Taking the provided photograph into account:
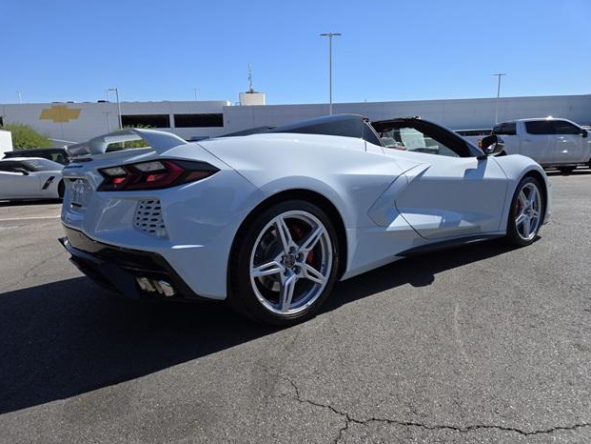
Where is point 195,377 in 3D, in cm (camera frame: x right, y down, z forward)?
(-54, 84, 237)

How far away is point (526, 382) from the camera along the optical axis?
2271 millimetres

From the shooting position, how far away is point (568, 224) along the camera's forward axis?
5938 mm

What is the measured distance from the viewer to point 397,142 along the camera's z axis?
432 centimetres

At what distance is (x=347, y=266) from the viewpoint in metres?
3.22

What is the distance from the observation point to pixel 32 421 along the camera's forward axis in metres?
2.04

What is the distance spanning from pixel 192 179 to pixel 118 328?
125cm

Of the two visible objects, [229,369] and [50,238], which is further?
[50,238]

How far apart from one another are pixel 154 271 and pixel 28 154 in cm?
1543

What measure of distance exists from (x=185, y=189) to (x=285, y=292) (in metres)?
0.95

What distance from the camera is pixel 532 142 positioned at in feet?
45.5

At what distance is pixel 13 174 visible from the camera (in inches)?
448

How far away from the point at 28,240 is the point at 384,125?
5.09 meters

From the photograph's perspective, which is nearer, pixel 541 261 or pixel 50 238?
pixel 541 261

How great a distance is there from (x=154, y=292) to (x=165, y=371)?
0.44 metres

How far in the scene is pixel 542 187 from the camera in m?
4.95

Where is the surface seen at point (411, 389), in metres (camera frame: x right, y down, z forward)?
(0.58, 0.84, 2.23)

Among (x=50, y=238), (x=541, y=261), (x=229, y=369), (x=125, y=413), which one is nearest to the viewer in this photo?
(x=125, y=413)

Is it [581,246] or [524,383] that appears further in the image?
[581,246]

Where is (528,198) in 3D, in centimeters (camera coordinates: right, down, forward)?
(255, -26, 487)

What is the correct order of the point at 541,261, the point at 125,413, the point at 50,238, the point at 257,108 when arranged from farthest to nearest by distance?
the point at 257,108, the point at 50,238, the point at 541,261, the point at 125,413

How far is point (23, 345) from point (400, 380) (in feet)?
7.64

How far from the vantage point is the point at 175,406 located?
7.00ft
